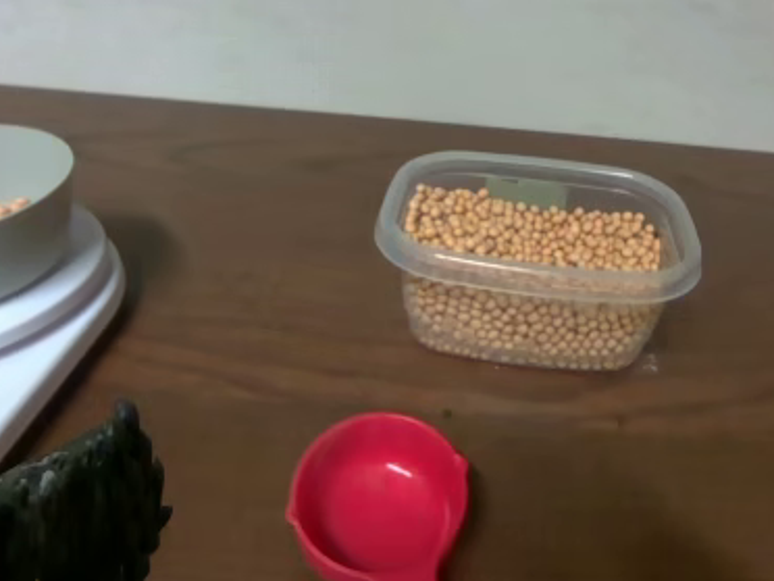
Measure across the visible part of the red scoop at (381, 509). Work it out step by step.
Actual size ≈ 6.4 cm
Edge pixels: (290, 489), (460, 527)
Apparent size = √((460 − 290)² + (527 − 489)²) = 174 px
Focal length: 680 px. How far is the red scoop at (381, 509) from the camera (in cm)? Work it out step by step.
Depth = focal length × actual size ÷ apparent size = 680 × 6.4 ÷ 174 = 25.0 cm
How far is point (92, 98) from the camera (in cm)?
61.0
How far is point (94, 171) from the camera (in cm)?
49.4
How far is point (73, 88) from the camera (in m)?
0.605
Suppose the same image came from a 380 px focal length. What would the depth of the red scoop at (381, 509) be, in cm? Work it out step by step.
Depth = focal length × actual size ÷ apparent size = 380 × 6.4 ÷ 174 = 14.0 cm
